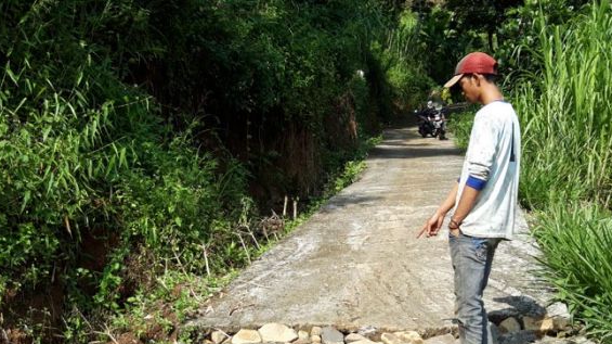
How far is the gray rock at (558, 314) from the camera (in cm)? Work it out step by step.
Opposite edges: (558, 301), (558, 330)
Physical size ~ 17.3 cm
Size in the image = 330 - 301 = 29 px
Focal length ~ 640 px
Distance = focal length * physical size / size in the image = 640 * 17.3 / 29 = 381.8 cm
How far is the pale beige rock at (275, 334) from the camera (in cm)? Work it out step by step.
Opposite edges: (258, 332), (297, 333)
Physical size ~ 23.0 cm
Size in the image = sqrt((297 - 258)**2 + (333 - 332)**2) = 39 px
Distance = focal length * physical size / size in the image = 640 * 23.0 / 39 = 377.4 cm
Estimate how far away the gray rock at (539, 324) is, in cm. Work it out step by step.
Opposite edges: (522, 323), (554, 325)
Physical size ~ 18.6 cm
Size in the image = sqrt((554 - 522)**2 + (325 - 323)**2) = 32 px
Distance = focal length * physical size / size in the image = 640 * 18.6 / 32 = 372.0 cm
